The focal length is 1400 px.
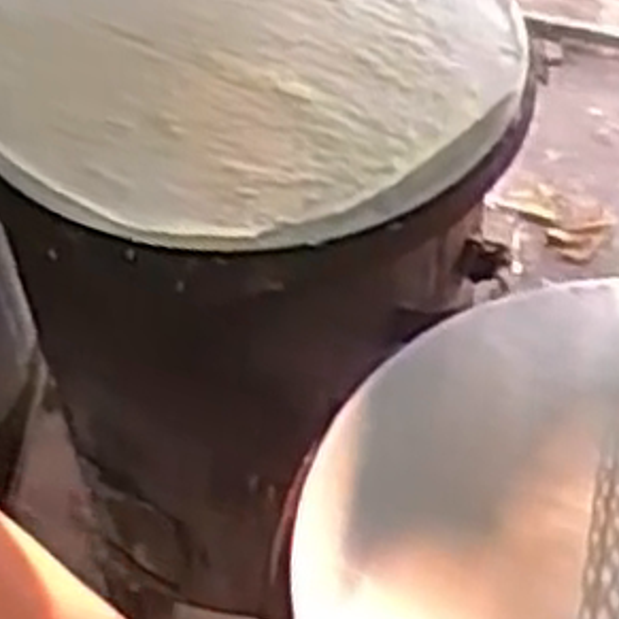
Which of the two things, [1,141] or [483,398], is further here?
[1,141]

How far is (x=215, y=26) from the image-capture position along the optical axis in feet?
3.537

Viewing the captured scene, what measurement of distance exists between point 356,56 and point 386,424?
35.2 centimetres

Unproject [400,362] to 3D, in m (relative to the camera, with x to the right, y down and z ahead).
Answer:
(0.054, 0.031, 0.817)

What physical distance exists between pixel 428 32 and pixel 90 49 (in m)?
0.249

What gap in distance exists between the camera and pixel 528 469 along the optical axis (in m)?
0.777

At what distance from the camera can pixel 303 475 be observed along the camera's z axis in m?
0.784

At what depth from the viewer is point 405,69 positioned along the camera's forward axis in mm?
1030

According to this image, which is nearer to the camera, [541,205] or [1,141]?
[1,141]

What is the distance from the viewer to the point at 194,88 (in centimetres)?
102.4

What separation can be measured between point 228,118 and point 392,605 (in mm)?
410

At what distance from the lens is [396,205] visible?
3.080 feet

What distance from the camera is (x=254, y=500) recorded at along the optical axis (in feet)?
3.701

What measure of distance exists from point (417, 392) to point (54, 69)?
0.392m

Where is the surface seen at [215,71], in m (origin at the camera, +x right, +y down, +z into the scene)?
(-0.066, -0.170, 1.036)

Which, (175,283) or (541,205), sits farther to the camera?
(541,205)

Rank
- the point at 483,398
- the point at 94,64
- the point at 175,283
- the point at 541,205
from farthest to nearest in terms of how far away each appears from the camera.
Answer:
the point at 541,205 > the point at 94,64 > the point at 175,283 > the point at 483,398

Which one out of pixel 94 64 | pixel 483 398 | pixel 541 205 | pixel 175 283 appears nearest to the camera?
pixel 483 398

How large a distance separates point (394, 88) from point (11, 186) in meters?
0.274

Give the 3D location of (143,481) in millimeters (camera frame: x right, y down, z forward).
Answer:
(-137, 143, 1162)

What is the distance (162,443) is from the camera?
1144 mm

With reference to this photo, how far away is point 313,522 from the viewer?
2.489 ft

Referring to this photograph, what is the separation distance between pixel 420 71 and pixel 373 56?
3.9 cm
